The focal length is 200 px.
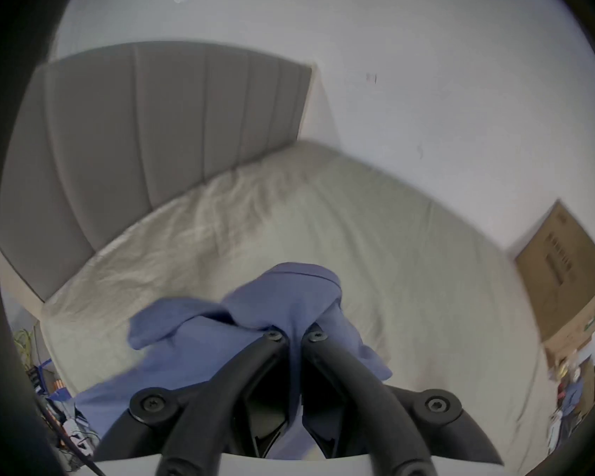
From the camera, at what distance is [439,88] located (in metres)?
0.55

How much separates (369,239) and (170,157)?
49.4cm

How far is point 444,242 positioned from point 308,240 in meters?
0.52

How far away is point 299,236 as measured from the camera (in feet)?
1.38

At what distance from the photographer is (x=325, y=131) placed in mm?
900

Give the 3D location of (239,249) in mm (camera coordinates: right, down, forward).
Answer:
(-106, 21, 358)

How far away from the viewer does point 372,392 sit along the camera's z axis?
4.9 cm

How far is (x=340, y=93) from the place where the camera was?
0.76 meters

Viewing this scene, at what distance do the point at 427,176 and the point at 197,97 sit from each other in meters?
0.97

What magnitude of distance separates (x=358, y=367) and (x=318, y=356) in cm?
1.7

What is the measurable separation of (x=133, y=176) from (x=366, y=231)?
1.780 feet

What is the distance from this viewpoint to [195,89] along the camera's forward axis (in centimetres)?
29.6

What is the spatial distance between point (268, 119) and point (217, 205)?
367 mm

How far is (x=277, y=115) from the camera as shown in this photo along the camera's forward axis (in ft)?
2.02

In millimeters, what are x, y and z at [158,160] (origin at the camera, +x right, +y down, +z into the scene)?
(-279, -155, 318)

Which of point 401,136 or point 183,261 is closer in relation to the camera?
point 183,261

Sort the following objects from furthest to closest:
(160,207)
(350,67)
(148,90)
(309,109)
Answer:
(309,109) > (350,67) > (160,207) > (148,90)

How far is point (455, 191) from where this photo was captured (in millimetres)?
769

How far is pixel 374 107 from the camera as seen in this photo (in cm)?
73.5

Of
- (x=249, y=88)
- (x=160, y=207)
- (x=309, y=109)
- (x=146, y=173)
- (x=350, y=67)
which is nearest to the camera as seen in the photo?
(x=146, y=173)

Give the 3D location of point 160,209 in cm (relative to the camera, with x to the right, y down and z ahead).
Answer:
(-30.4, -6.4, 37.4)

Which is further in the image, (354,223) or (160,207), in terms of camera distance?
(354,223)

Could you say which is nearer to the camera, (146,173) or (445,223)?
(146,173)
